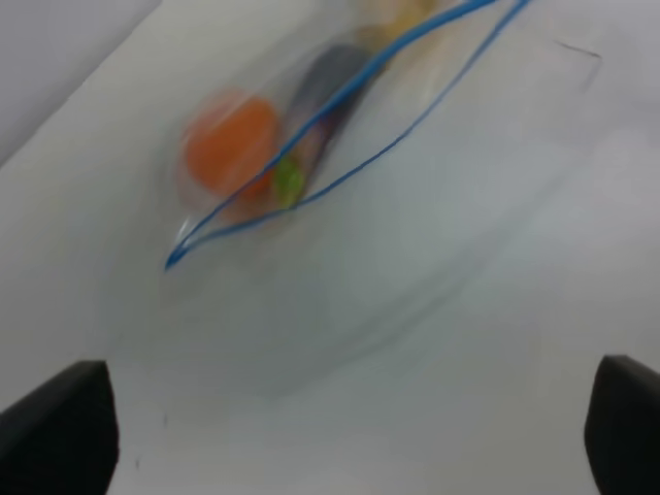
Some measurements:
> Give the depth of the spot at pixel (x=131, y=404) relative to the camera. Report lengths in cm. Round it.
43
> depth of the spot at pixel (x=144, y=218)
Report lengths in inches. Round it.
20
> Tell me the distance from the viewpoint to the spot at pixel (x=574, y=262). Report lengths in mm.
419
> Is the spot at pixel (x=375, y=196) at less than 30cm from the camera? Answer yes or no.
no
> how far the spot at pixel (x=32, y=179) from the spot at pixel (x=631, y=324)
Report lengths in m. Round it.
0.50
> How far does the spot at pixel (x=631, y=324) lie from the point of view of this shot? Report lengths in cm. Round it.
40
